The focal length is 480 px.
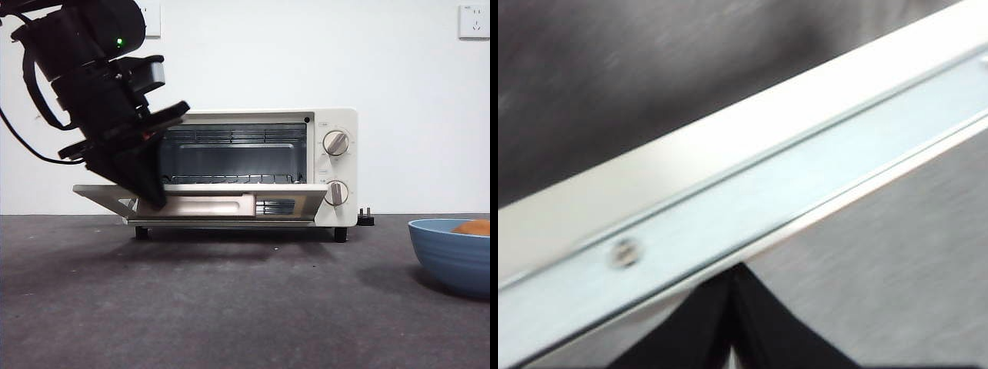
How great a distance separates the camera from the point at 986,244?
24.1 cm

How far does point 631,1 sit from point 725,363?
150 millimetres

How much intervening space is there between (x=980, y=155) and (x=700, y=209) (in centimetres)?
18.8

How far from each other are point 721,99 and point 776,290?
0.289ft

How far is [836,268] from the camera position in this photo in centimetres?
22.2

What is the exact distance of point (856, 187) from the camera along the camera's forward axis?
12.2 cm

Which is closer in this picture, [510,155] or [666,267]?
[666,267]

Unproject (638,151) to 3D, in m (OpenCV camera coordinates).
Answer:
(-0.027, -0.008, 0.124)

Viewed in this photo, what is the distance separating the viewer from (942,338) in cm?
22.6

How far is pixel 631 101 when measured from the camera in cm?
18.2

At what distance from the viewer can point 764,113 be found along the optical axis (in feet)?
0.426

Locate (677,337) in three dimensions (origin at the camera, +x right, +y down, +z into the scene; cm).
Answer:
(-1.2, 2.8, 8.9)

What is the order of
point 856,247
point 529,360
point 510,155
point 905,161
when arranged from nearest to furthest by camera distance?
point 529,360 → point 905,161 → point 510,155 → point 856,247

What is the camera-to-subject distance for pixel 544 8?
7.46 inches

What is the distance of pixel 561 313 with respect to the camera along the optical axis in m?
0.107

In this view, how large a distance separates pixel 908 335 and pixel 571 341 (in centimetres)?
16.7

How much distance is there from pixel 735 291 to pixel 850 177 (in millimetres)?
41

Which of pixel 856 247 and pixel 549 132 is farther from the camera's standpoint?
pixel 856 247

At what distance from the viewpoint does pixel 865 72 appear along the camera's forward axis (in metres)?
0.135

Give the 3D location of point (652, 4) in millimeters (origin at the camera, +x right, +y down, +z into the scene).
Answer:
(-37, -74, 196)

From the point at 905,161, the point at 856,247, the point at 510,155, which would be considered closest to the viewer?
the point at 905,161

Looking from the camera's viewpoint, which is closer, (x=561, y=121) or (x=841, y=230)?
(x=561, y=121)

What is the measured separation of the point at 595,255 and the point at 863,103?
0.080 metres
